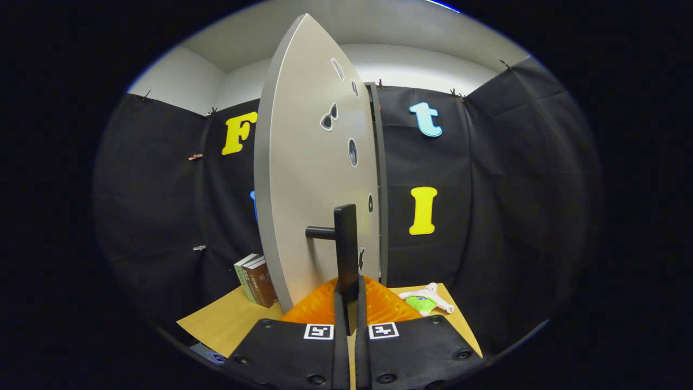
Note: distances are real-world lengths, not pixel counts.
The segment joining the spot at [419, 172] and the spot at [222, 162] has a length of 962mm.
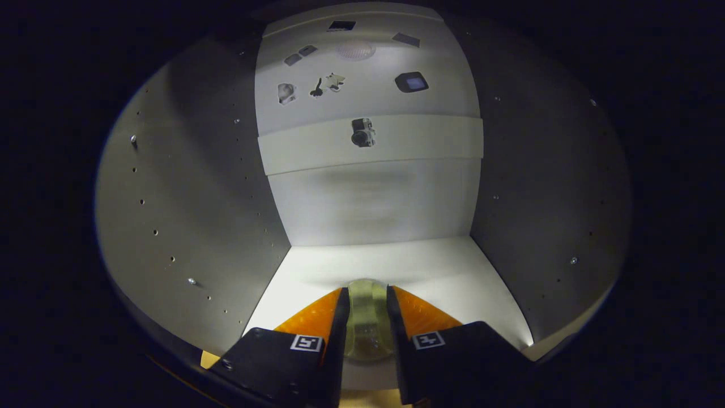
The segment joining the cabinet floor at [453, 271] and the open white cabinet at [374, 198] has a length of 174mm.
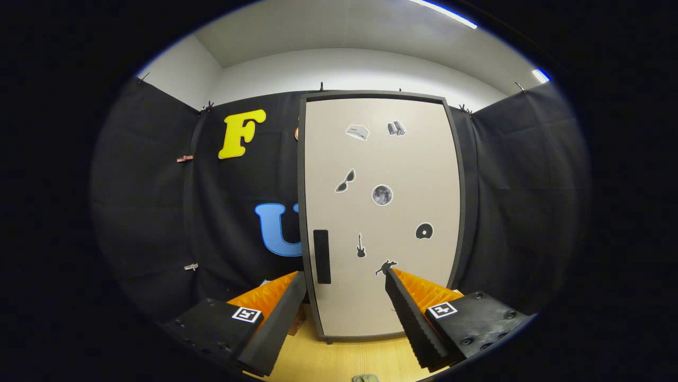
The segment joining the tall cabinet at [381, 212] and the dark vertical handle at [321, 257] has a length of 171mm.
